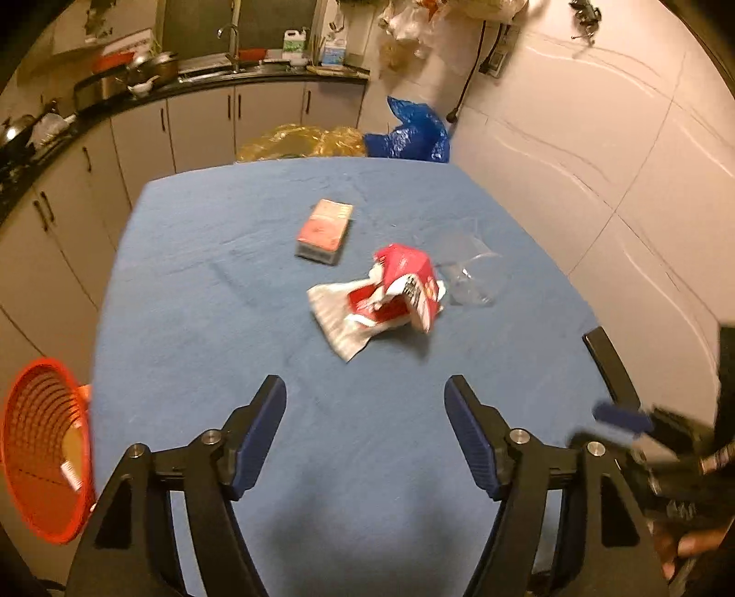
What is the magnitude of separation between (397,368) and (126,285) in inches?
12.74

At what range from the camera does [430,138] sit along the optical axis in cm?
79.4

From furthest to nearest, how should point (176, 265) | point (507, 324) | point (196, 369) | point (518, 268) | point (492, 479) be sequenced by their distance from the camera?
point (518, 268), point (507, 324), point (176, 265), point (196, 369), point (492, 479)

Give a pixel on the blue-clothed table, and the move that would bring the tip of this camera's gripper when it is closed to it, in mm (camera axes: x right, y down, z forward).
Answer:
[230, 368], offset (-118, 20, 93)

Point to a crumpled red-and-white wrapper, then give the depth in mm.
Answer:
(386, 299), 242 mm

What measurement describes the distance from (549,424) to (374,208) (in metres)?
0.381

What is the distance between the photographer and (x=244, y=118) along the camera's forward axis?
114.6cm

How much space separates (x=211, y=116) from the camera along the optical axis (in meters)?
1.054

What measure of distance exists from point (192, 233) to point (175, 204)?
9.8 centimetres

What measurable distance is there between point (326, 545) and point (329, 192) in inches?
17.93

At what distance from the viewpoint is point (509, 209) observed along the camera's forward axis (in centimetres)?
65.5

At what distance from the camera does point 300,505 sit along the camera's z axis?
0.544 feet

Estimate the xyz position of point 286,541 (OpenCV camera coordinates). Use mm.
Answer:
(-57, 171, 144)

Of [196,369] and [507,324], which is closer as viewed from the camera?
[196,369]

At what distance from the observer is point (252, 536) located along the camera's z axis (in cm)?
14.1

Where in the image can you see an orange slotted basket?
(44, 450)

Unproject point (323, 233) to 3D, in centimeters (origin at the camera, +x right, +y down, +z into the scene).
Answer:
(-5.0, -8.4, 32.2)

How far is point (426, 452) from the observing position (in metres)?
0.210

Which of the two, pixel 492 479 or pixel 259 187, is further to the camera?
pixel 259 187

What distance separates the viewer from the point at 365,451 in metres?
0.203
